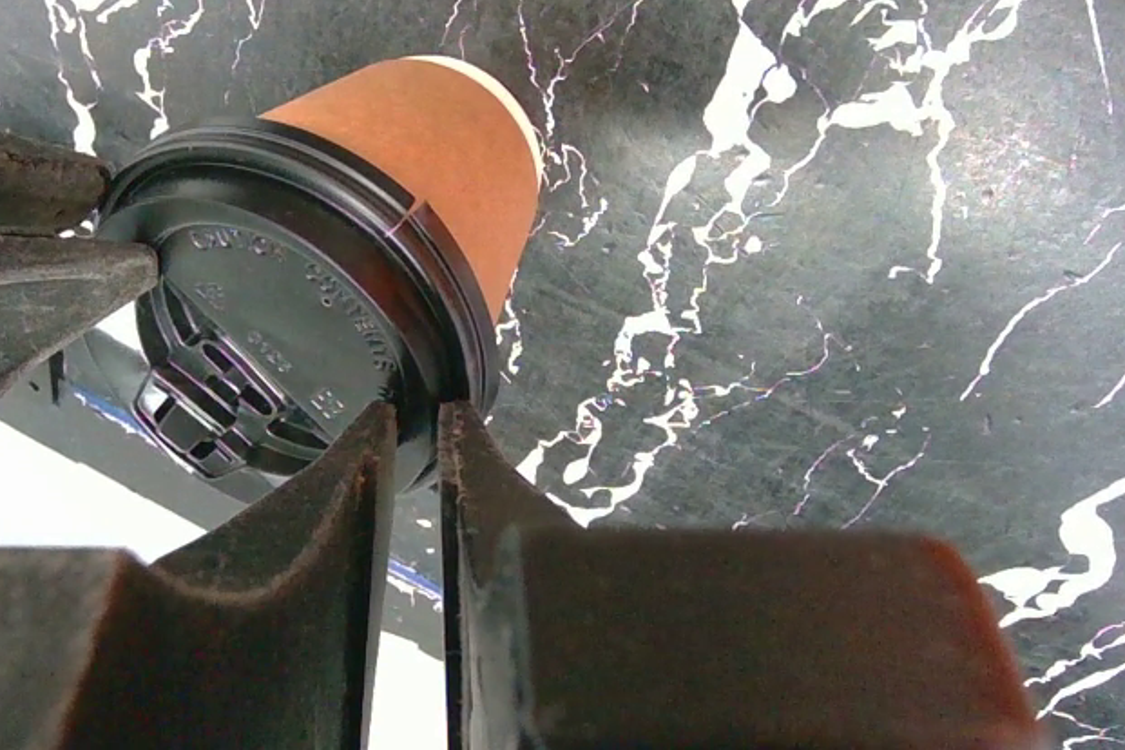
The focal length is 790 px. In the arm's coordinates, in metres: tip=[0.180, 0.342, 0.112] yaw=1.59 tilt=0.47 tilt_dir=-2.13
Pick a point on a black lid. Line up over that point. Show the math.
Black lid: pixel (310, 314)
Going straight down, the gripper lands at: (512, 266)
Offset right in the picture ≈ -0.020 m
Offset up in the picture ≈ 0.017 m, after correcting for the viewing angle (in raw pixels, the point is below the landing spot)
Picture right, in the arm's axes = (cos(yaw), sin(yaw)) = (cos(1.59), sin(1.59)) = (-0.019, 1.000)
Picture up, in the arm's axes = (-sin(yaw), cos(yaw)) = (-1.000, -0.019)
Move = offset right · picture right + offset up · picture up = -0.020 · (-0.019, 1.000) + 0.017 · (-1.000, -0.019) = (-0.017, -0.020) m
New position = tip + move = (0.180, 0.342) + (-0.017, -0.020) = (0.163, 0.322) m
Length of the move = √((-0.017)² + (-0.020)²) = 0.026 m
Already lined up (within 0.02 m)? 0.026 ≥ 0.02, so no
